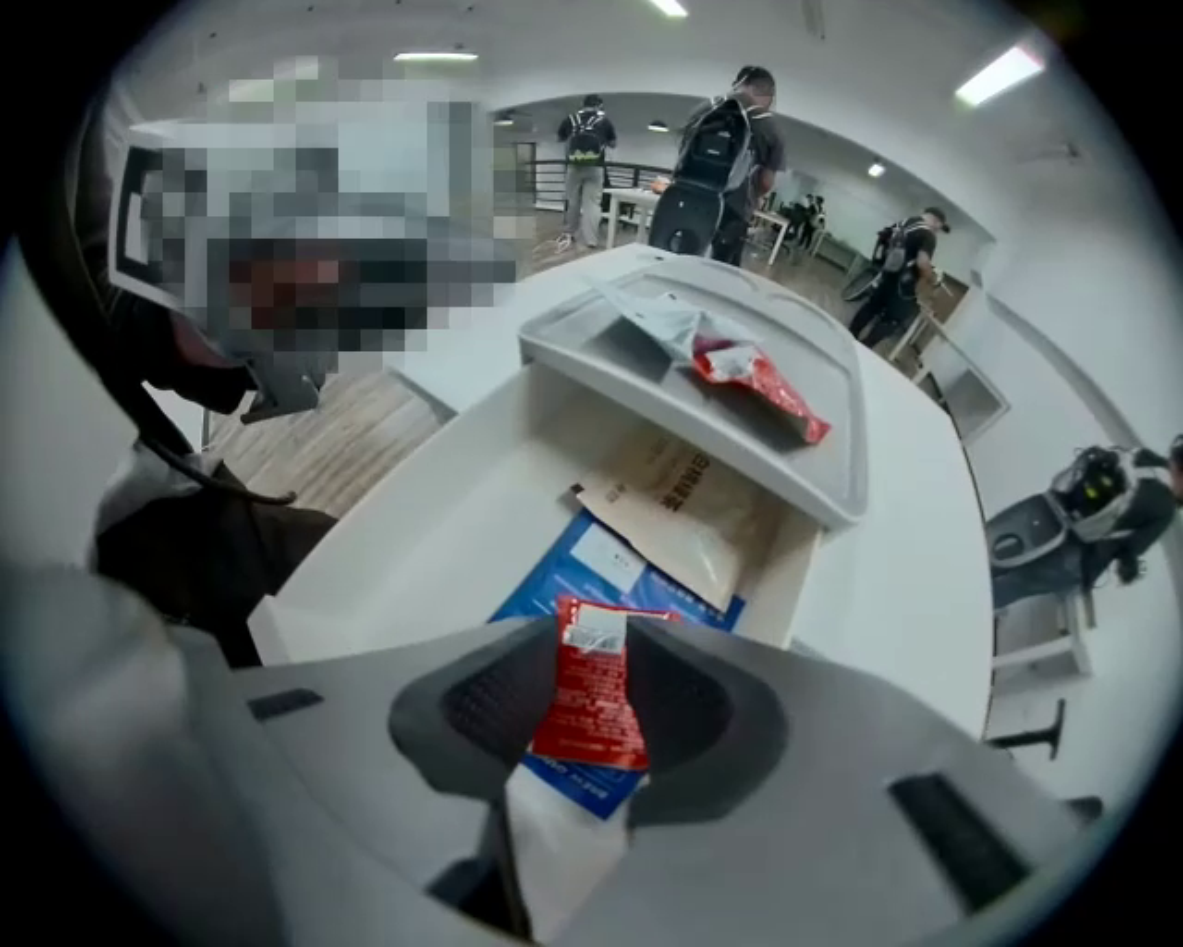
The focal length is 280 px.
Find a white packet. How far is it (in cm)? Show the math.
Position in the image: (695, 518)
Endpoints: (610, 458), (753, 558)
Apparent size = √((753 − 610)² + (558 − 458)²) = 174 px
Physical size ≈ 10.2 cm
Distance = focal length × physical size / apparent size = 280 × 10.2 / 174 = 16.4 cm
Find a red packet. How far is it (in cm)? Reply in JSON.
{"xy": [588, 725], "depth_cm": 10.2}
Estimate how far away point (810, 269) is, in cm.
348.7
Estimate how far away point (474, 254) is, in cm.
9.4
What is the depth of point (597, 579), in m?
0.13
